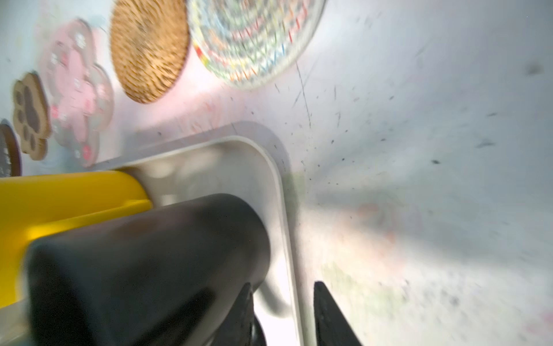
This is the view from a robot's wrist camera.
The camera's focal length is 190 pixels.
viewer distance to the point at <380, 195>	0.117 m
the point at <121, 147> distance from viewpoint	0.221 m
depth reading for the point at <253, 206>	0.154 m
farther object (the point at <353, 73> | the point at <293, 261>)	The point at <293, 261>
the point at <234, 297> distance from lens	0.118 m
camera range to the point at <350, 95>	0.118 m
